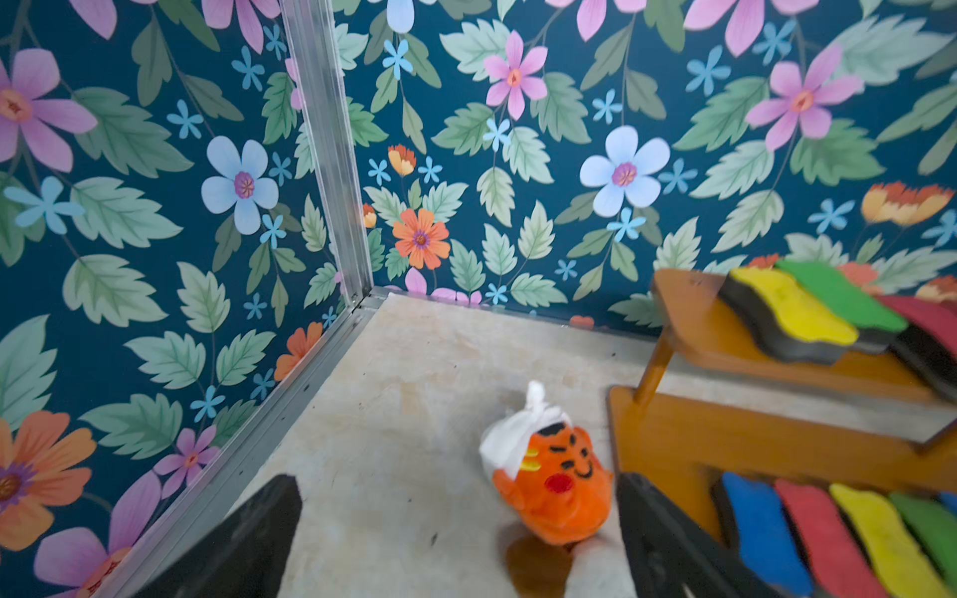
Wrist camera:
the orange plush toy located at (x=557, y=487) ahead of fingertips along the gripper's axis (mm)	87
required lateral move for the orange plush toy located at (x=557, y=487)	right
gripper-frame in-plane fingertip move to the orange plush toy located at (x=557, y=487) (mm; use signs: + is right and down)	(64, 121)
